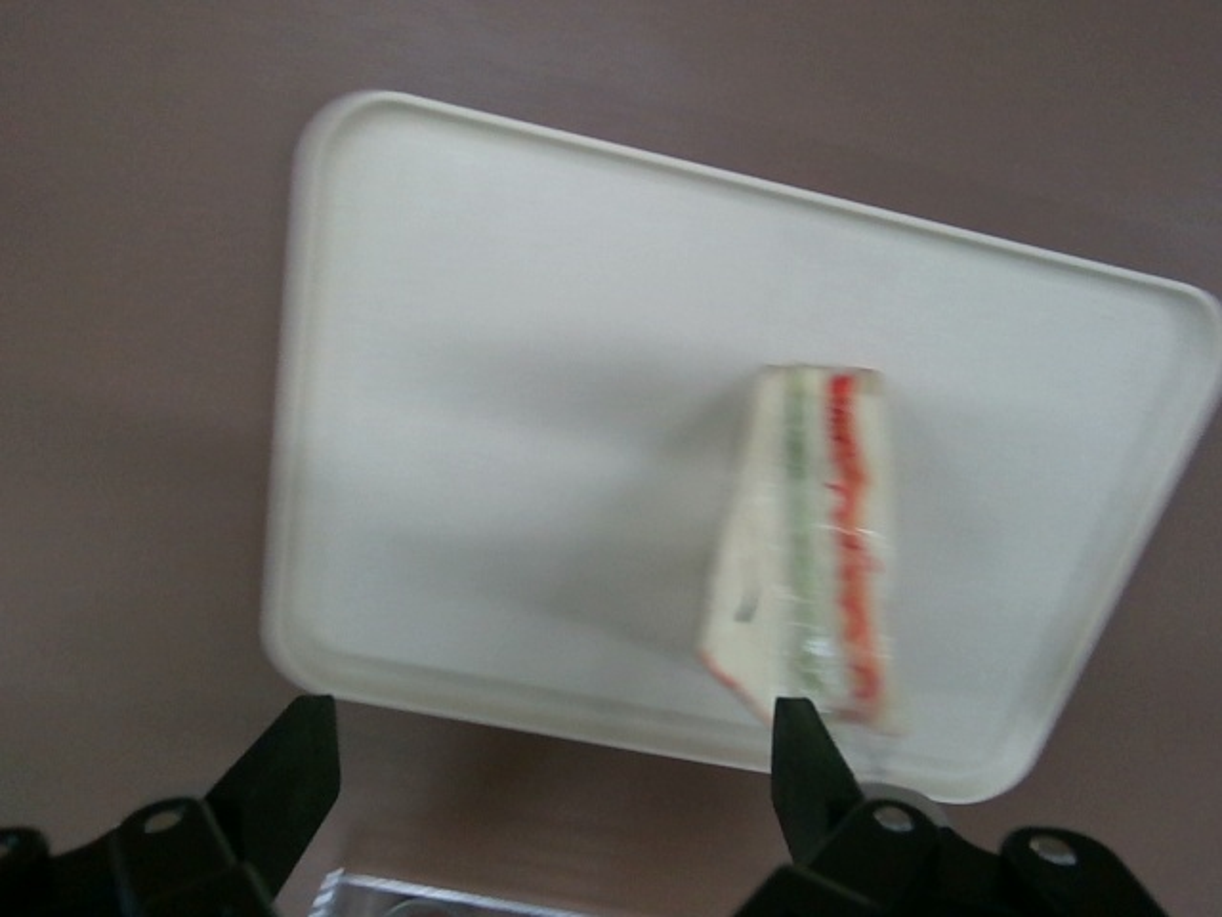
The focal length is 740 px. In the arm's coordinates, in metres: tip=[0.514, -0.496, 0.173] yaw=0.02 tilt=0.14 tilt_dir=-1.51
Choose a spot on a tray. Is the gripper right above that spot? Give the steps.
Tray: at (497, 383)
Where the gripper would land: (583, 470)
Error right in the picture ~ -0.035 m
Error up in the picture ~ 0.040 m
Picture right, in the arm's axes = (cos(yaw), sin(yaw)) = (cos(0.02), sin(0.02)) = (1.000, 0.020)
Picture up, in the arm's axes = (-sin(yaw), cos(yaw)) = (-0.020, 1.000)
Move = error right * picture right + error up * picture up = -0.035 * (1.000, 0.020) + 0.040 * (-0.020, 1.000) = (-0.036, 0.039) m
New position = tip + move = (0.514, -0.496) + (-0.036, 0.039) = (0.478, -0.457) m
Length of the move = sqrt((-0.036)**2 + 0.039**2) = 0.053 m
Lined up (within 0.02 m)? 0.053 >= 0.02, so no
